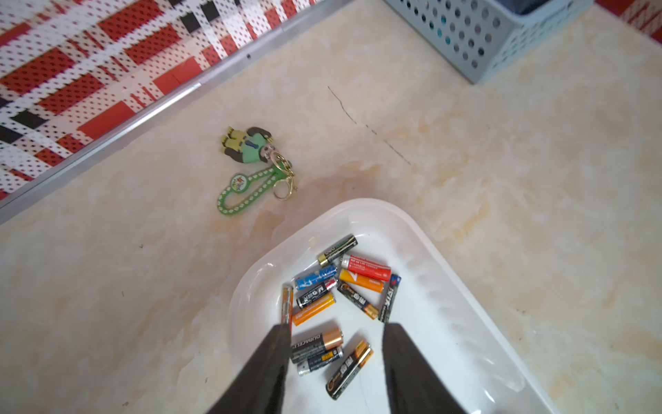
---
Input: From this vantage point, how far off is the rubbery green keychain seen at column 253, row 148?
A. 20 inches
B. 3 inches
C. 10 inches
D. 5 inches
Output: C
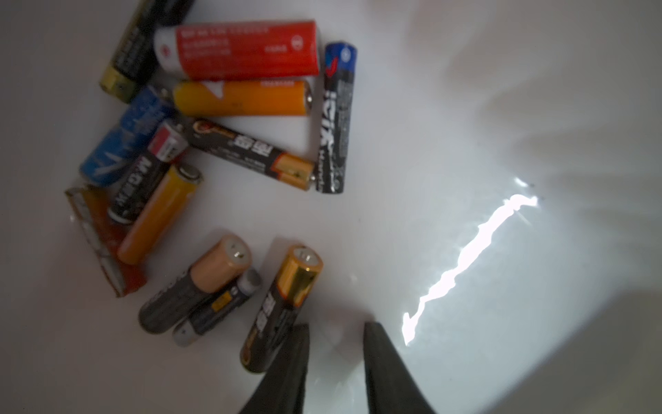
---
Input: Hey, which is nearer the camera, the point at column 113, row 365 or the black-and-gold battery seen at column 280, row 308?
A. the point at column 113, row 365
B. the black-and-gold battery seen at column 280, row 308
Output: B
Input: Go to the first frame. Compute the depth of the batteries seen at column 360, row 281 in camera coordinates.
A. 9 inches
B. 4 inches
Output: A
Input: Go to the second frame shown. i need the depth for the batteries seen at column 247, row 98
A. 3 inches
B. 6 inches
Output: A
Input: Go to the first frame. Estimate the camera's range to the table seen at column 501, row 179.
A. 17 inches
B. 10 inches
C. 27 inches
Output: B
